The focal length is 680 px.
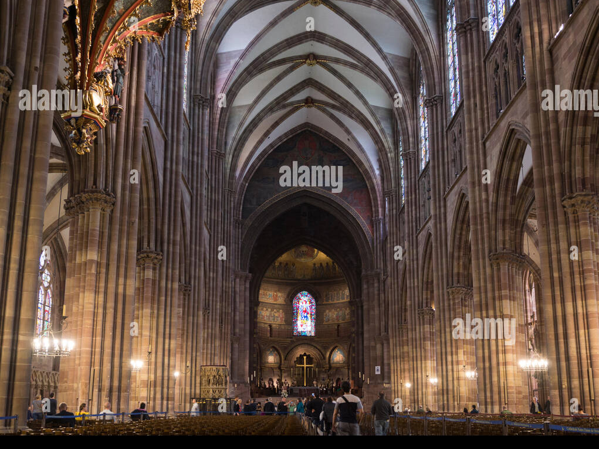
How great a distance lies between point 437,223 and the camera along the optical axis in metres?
28.7

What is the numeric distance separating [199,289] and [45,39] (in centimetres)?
1921

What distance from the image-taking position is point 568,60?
1537cm

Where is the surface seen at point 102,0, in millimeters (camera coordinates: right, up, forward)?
(-3761, 4282, 12849)

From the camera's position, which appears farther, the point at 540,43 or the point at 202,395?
the point at 202,395

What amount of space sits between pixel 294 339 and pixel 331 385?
18.7 feet

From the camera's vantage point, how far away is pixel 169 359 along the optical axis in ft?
73.4

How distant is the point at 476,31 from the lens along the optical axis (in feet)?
76.7

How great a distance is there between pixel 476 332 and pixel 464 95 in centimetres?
825

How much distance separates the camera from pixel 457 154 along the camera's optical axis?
26.6m

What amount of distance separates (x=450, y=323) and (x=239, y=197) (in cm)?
2482

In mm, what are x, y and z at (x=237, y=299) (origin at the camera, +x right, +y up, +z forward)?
(-4526, -5442, 49551)

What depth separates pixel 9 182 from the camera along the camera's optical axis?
9565 mm

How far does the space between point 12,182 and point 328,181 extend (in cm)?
4133

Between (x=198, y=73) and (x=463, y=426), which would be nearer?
(x=463, y=426)

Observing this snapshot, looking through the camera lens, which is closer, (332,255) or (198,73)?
(198,73)

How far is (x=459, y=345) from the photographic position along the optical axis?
27053mm

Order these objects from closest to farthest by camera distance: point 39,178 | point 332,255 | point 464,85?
point 39,178 < point 464,85 < point 332,255

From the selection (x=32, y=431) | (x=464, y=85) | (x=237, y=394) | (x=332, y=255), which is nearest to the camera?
(x=32, y=431)

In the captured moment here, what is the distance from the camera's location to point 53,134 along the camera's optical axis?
76.0ft

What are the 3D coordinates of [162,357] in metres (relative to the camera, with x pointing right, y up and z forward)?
(-4.35, -4.21, 21.67)

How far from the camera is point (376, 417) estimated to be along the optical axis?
36.6ft

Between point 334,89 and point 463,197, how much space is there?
65.0ft
